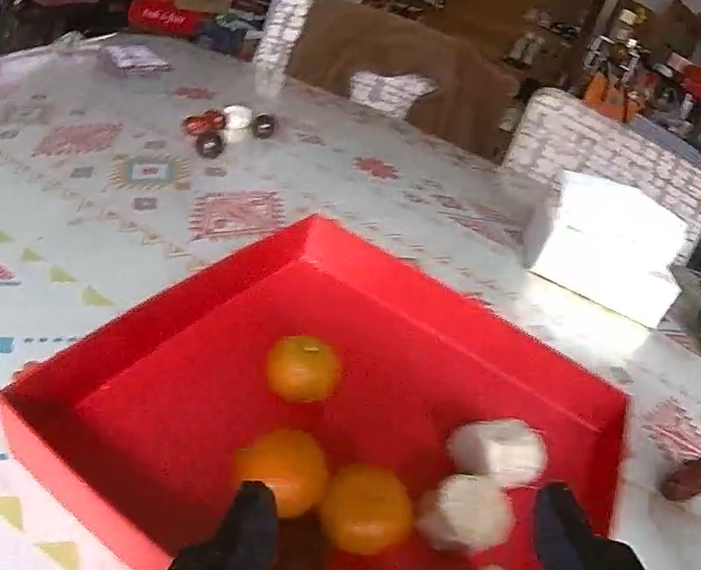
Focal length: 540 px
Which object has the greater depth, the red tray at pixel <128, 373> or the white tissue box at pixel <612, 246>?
white tissue box
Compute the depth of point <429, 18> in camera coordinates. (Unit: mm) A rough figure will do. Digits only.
3405
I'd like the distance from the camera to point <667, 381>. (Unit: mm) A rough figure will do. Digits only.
389
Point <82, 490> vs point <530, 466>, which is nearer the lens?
point <82, 490>
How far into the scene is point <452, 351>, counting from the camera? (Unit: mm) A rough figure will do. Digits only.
324
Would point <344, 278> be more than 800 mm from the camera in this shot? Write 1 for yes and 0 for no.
0
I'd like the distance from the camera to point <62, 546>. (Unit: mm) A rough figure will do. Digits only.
161
